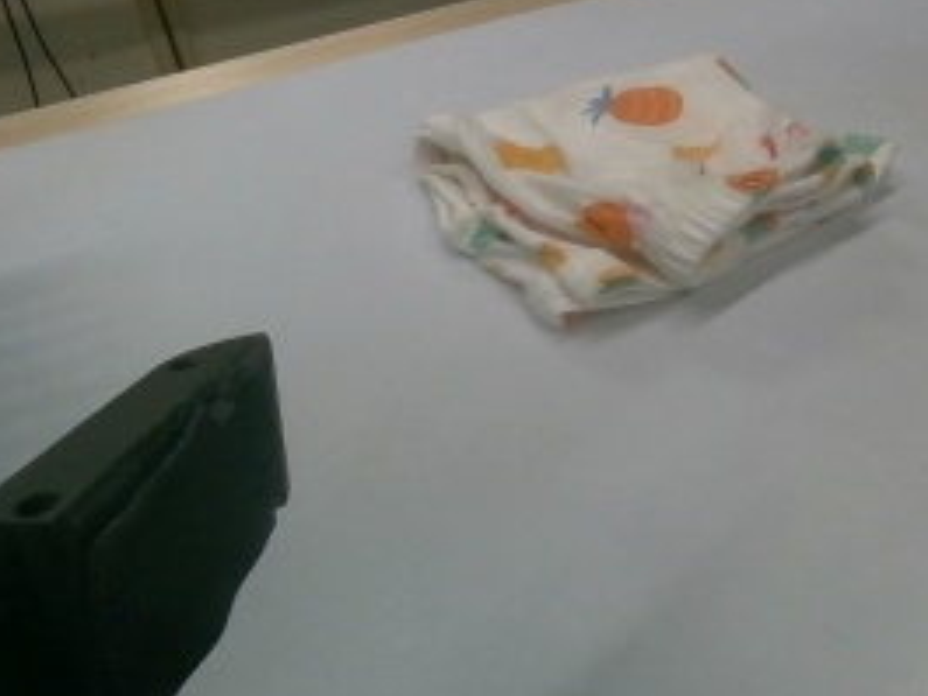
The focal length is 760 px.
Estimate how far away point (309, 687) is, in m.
0.15
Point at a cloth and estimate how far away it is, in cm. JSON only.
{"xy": [635, 215], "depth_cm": 23.6}
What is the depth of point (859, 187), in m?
0.27
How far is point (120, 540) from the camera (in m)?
0.06
